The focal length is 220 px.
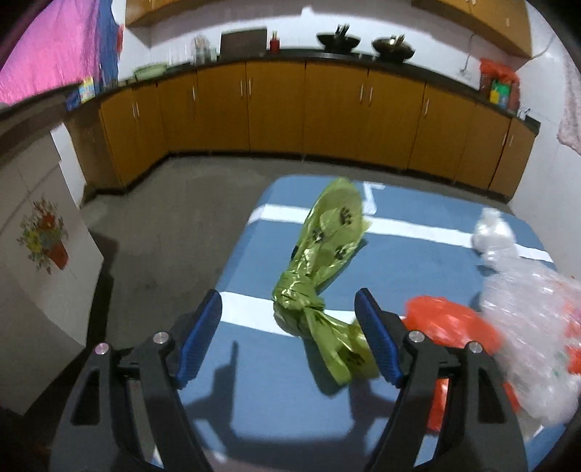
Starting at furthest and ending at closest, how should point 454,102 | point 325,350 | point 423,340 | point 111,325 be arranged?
point 454,102 → point 111,325 → point 325,350 → point 423,340

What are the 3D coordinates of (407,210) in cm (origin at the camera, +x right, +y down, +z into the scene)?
(16.5, -3.7, 27.8)

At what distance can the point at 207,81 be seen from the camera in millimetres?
1155

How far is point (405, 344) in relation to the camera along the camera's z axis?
6.8 centimetres

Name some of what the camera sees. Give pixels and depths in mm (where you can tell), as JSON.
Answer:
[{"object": "blue table", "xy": [254, 367], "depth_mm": 139}, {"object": "knotted green plastic bag", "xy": [323, 276], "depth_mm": 180}, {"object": "flower sticker", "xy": [44, 236]}, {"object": "orange bag", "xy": [447, 327], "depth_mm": 95}]

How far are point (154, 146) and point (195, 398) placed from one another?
180.1 centimetres

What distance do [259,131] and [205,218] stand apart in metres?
0.73

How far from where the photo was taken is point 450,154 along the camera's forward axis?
1.19 meters

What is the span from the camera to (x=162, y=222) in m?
1.06

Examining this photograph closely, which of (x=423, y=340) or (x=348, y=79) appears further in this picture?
(x=348, y=79)

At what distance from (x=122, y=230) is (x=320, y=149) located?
4.418ft

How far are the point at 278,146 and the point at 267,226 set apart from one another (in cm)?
134.8

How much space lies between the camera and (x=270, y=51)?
1328 millimetres

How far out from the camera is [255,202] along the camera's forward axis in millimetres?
1174

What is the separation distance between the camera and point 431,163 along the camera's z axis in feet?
4.20

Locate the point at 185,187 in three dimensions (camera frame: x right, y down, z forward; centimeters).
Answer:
(-67.3, -32.2, 130.4)

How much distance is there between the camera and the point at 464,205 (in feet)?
0.97

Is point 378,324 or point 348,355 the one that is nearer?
point 378,324
